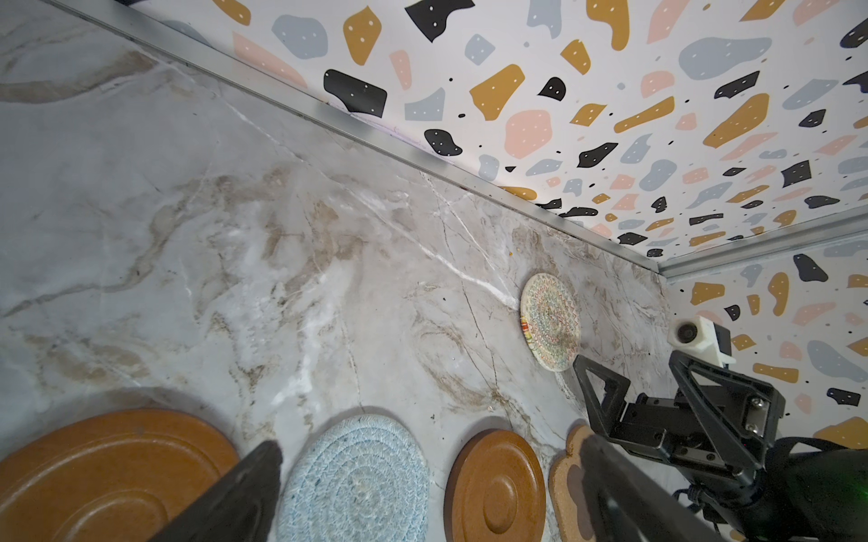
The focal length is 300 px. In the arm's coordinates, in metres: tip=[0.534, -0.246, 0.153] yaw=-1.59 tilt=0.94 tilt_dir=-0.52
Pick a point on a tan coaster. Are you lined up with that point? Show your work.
Tan coaster: at (565, 480)
Where the gripper would land if it went straight down: (313, 426)
Offset right in the image ≈ 0.253 m
Offset up in the image ≈ -0.062 m
Image right, in the arm's axes = (cos(yaw), sin(yaw)) = (cos(-1.59), sin(-1.59)) = (-0.019, -1.000)
Image up, in the arm's axes = (-sin(yaw), cos(yaw)) = (1.000, -0.019)
Move = offset right × image right + offset up × image up = 0.253 × (-0.019, -1.000) + (-0.062) × (1.000, -0.019) = (-0.067, -0.252) m
New position = tip + move = (0.534, -0.246) + (-0.067, -0.252) = (0.467, -0.498) m
Length of the move = √((-0.067)² + (-0.252)²) = 0.261 m
Lined up (within 0.02 m)? 0.261 ≥ 0.02, so no
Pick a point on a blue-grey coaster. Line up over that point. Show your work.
Blue-grey coaster: at (357, 484)
Where the gripper would land if it went straight down: (313, 426)
Offset right in the image ≈ 0.031 m
Offset up in the image ≈ -0.035 m
Image right, in the arm's axes = (cos(yaw), sin(yaw)) = (cos(-1.59), sin(-1.59)) = (-0.019, -1.000)
Image up, in the arm's axes = (-sin(yaw), cos(yaw)) = (1.000, -0.019)
Move = offset right × image right + offset up × image up = 0.031 × (-0.019, -1.000) + (-0.035) × (1.000, -0.019) = (-0.036, -0.030) m
New position = tip + move = (0.534, -0.246) + (-0.036, -0.030) = (0.498, -0.276) m
Length of the move = √((-0.036)² + (-0.030)²) = 0.047 m
Lined up before the move (within 0.02 m)? 0.047 ≥ 0.02, so no
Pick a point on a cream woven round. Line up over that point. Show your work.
Cream woven round: at (549, 317)
Where the gripper would land if it went straight down: (313, 426)
Offset right in the image ≈ 0.261 m
Offset up in the image ≈ 0.098 m
Image right, in the arm's axes = (cos(yaw), sin(yaw)) = (cos(-1.59), sin(-1.59)) = (-0.019, -1.000)
Image up, in the arm's axes = (-sin(yaw), cos(yaw)) = (1.000, -0.019)
Move = offset right × image right + offset up × image up = 0.261 × (-0.019, -1.000) + 0.098 × (1.000, -0.019) = (0.093, -0.263) m
New position = tip + move = (0.534, -0.246) + (0.093, -0.263) = (0.627, -0.509) m
Length of the move = √(0.093² + (-0.263)²) = 0.279 m
Lined up before the move (within 0.02 m)? 0.279 ≥ 0.02, so no
